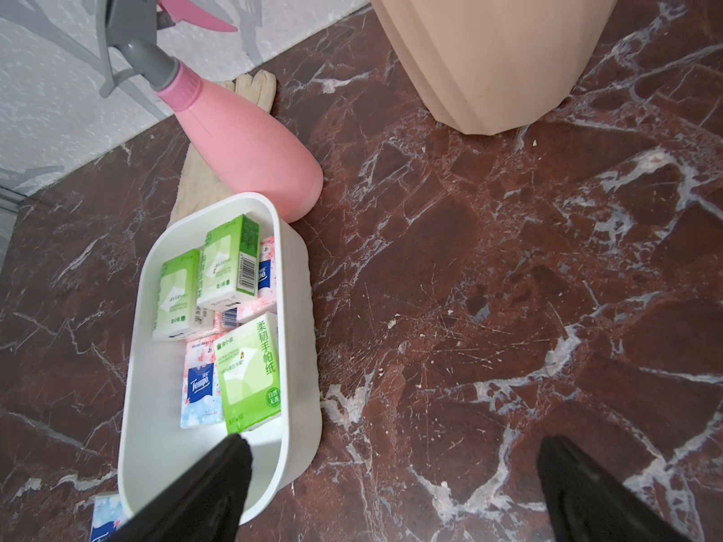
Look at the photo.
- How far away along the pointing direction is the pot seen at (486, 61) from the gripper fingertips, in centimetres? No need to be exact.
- About 18 centimetres.
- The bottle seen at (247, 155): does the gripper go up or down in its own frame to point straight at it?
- Up.
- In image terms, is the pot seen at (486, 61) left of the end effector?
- No.
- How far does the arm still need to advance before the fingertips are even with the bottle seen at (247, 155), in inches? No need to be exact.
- About 9 inches.
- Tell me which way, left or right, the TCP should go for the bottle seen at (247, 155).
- Left.
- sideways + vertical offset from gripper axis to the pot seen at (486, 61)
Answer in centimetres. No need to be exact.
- 6 centimetres right and 11 centimetres up.
